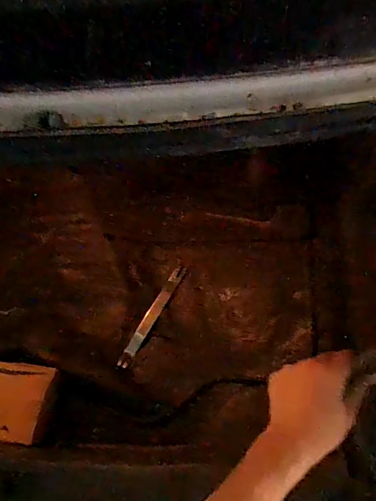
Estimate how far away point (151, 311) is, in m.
0.784
